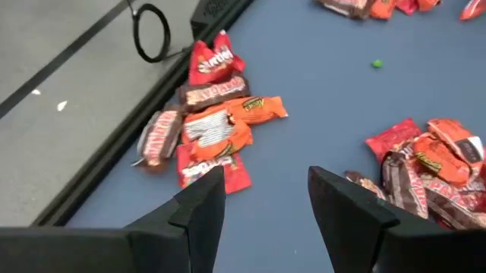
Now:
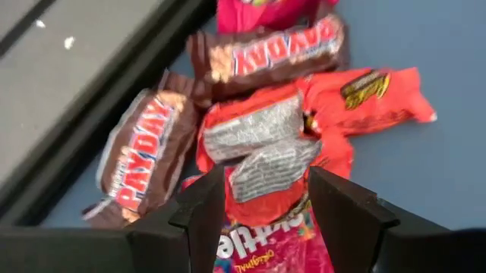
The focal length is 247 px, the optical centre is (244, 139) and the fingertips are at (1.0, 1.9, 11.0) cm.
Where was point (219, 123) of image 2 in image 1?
[191, 121]
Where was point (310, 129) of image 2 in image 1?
[230, 121]
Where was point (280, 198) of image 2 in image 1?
[218, 146]
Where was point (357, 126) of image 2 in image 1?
[251, 119]
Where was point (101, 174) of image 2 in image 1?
[139, 145]
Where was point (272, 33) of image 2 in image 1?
[212, 84]
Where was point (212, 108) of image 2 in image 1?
[188, 115]
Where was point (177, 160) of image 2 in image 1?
[174, 137]
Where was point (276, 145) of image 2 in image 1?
[216, 128]
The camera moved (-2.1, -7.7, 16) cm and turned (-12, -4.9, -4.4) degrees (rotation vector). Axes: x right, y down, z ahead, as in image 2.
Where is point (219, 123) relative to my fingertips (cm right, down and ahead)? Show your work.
Match in image 1: (191, 121)
Lens distortion: small
Without the rotation = (191, 121) rotated by (12, 4.9, 4.4) degrees = (215, 65)
Disparity in y = 65 - 123 = -58 px
Pixels from centre = 65 - 139 = -74 px
Depth = (focal length * move down - pixels from centre * move ahead) / disparity = (247 * (-7.7) - (-74) * 16) / (-58) = (-1901.9 - (-1184)) / (-58) = -717.9 / (-58) = 12.4 cm
Right of the camera = (x - centre x) * depth / focal length = (219 - 244) * 12.4 / 247 = -1.3 cm
Down from the camera = (y - centre y) * depth / focal length = (123 - 139) * 12.4 / 247 = -0.8 cm
From the fingertips = (right, down, depth) - fingertips = (-1.3, -0.8, 12.4) - (1.0, 1.9, 11.0) = (-2.3, -2.7, 1.4) cm
Between the fingers? no
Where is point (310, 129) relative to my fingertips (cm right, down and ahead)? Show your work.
Match in image 1: (230, 121)
Lens distortion: small
Without the rotation = (230, 121) rotated by (12, 4.9, 4.4) degrees = (255, 67)
Disparity in y = 67 - 129 = -62 px
Pixels from centre = 67 - 139 = -72 px
Depth = (focal length * move down - pixels from centre * move ahead) / disparity = (247 * (-7.7) - (-72) * 16) / (-62) = (-1901.9 - (-1152)) / (-62) = -749.9 / (-62) = 12.1 cm
Right of the camera = (x - centre x) * depth / focal length = (310 - 244) * 12.1 / 247 = 3.2 cm
Down from the camera = (y - centre y) * depth / focal length = (129 - 139) * 12.1 / 247 = -0.5 cm
From the fingertips = (right, down, depth) - fingertips = (3.2, -0.5, 12.1) - (1.0, 1.9, 11.0) = (2.2, -2.4, 1.1) cm
Between the fingers? no
